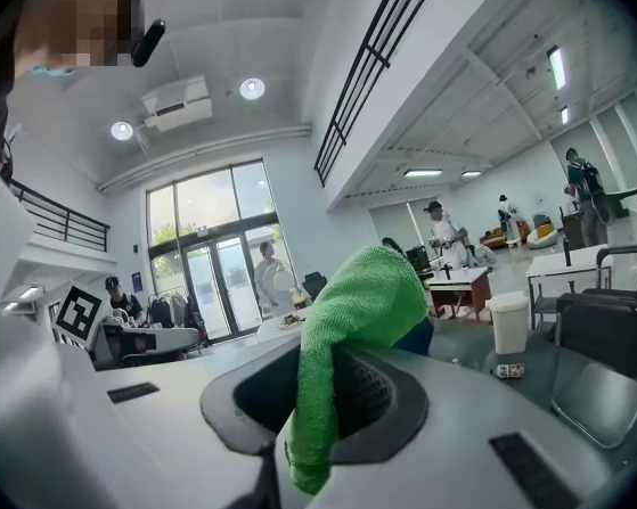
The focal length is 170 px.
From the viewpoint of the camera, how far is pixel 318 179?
4.357 metres

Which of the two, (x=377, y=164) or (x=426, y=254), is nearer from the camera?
(x=377, y=164)

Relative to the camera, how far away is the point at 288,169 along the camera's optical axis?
13.898ft

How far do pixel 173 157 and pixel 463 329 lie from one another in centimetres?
626.0

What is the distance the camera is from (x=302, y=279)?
3.922 m

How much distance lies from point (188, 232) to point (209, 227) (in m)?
0.564

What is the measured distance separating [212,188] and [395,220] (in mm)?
5175

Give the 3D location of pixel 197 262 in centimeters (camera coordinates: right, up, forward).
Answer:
(-292.9, -20.1, 368.1)

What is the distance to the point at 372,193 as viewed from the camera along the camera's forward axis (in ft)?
14.854

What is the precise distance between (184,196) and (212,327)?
3.459 meters

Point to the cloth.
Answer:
[362, 303]

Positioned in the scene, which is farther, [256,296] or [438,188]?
[438,188]

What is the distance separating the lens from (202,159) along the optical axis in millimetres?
3612

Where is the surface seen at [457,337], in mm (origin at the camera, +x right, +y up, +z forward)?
(1340, -807, 1307)

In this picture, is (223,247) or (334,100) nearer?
(334,100)

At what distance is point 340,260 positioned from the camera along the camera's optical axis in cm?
415.0

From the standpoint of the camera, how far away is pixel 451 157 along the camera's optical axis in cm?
312.4

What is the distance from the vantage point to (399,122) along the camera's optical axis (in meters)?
1.618
